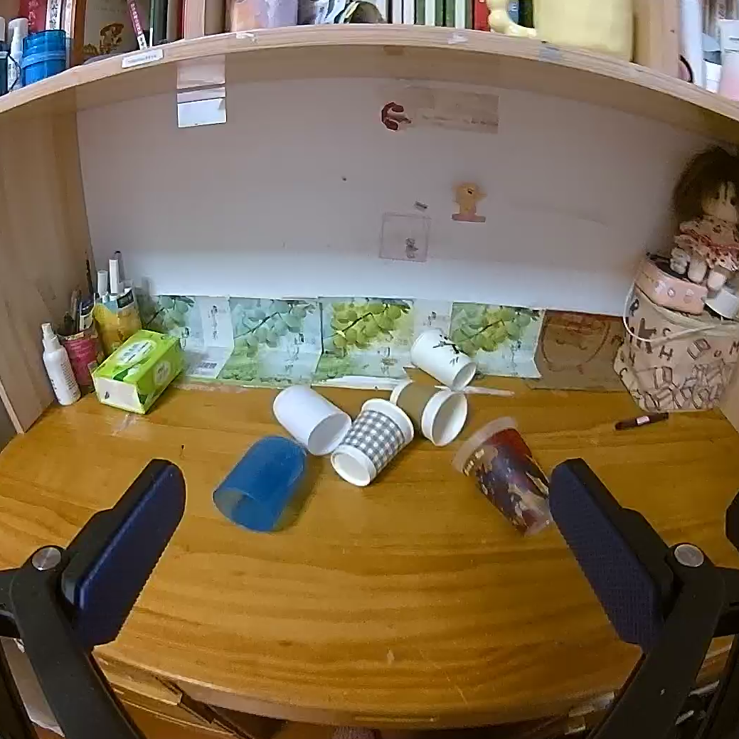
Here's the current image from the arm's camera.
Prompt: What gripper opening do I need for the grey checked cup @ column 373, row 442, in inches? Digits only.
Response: 2.4

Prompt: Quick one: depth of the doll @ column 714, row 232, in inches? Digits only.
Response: 19.0

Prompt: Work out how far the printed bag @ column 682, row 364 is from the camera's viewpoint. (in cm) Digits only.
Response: 53.3

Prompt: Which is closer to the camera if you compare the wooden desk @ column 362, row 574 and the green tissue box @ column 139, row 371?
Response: wooden desk

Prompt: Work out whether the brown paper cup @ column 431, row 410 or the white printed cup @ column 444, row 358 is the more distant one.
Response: white printed cup

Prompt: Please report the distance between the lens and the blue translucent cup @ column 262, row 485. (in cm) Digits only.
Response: 40.3

